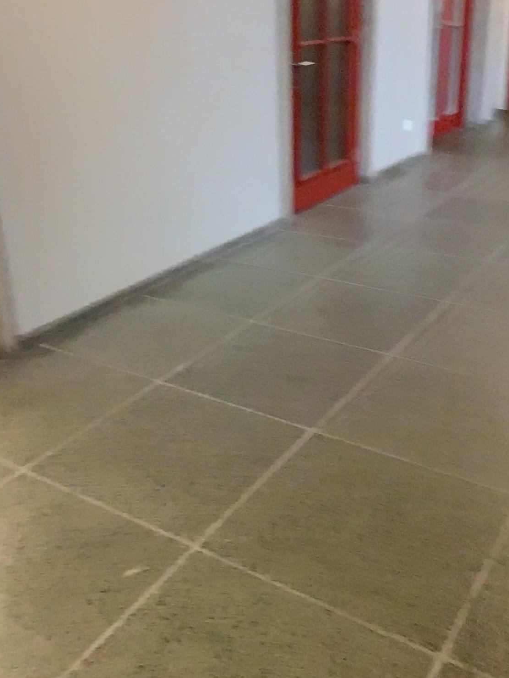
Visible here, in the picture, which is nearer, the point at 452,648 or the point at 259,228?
the point at 452,648

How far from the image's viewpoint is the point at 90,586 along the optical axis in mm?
1890

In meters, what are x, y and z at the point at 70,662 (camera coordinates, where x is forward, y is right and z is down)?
(1.68, -0.41, 0.72)

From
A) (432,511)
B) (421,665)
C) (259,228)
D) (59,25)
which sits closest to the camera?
(421,665)

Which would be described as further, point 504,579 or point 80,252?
point 80,252

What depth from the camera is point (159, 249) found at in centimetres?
395

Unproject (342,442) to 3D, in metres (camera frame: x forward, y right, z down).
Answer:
(2.46, 0.29, 0.34)

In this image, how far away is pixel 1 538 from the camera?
2062 mm

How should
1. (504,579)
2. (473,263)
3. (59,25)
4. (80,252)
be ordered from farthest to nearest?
(473,263) → (80,252) → (59,25) → (504,579)

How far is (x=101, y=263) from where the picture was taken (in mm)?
3584

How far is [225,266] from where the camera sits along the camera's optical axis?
4.09 metres

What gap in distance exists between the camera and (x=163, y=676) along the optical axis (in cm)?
165

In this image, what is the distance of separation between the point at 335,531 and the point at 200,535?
0.37 m

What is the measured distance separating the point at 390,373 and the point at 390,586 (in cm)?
115

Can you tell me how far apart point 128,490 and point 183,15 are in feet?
8.63

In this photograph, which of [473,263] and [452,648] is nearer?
[452,648]

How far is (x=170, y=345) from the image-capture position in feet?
10.4

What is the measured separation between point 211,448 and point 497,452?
924mm

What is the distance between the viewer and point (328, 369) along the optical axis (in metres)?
2.92

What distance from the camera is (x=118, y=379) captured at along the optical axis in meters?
2.89

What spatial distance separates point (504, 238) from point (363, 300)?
132 centimetres

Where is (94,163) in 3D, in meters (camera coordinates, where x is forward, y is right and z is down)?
(3.40, -0.76, -0.83)

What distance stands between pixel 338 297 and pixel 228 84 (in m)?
1.54
